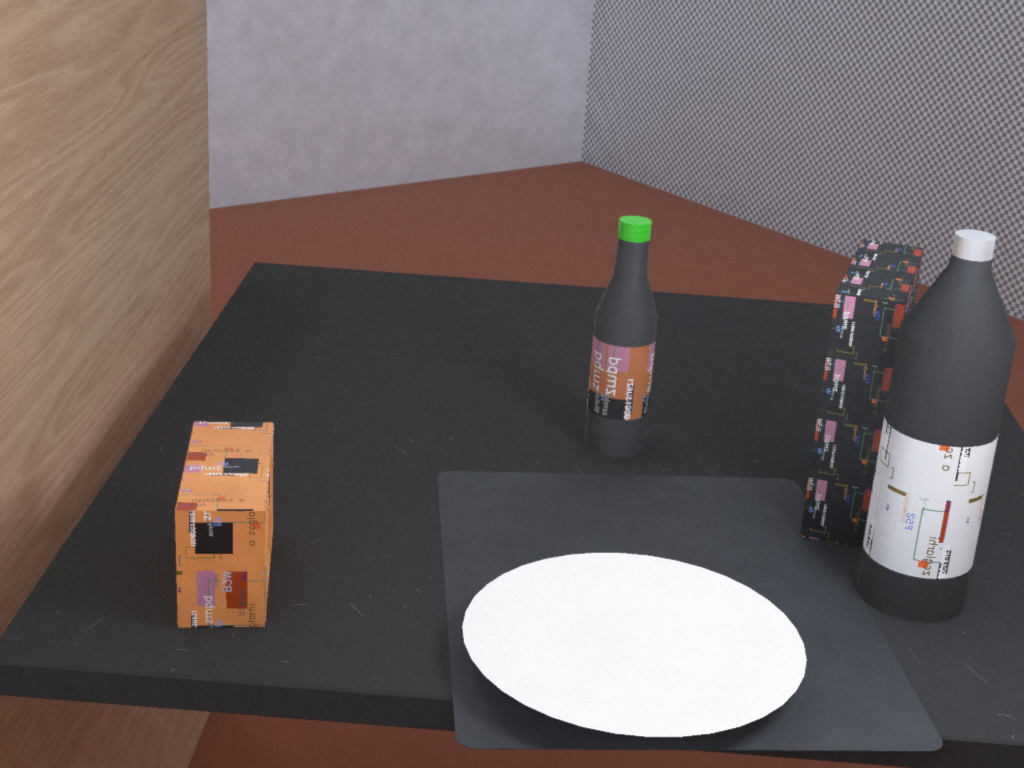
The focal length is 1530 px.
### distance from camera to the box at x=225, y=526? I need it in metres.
1.13

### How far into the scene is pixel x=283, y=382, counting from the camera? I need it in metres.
1.61

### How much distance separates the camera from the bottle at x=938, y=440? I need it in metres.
1.17

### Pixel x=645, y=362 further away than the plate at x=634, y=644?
yes

